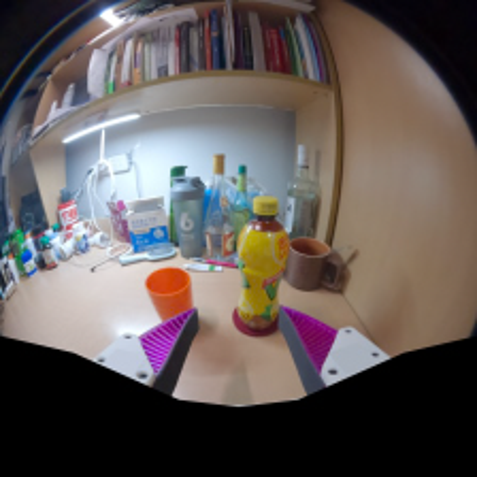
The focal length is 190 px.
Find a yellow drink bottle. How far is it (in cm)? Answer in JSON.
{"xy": [262, 248], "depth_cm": 22.5}
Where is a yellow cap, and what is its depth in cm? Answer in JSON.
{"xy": [262, 205], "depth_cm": 22.0}
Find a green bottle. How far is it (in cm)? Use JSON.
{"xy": [177, 171], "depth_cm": 50.2}
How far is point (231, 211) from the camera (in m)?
0.492
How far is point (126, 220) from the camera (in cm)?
53.1
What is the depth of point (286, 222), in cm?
48.1
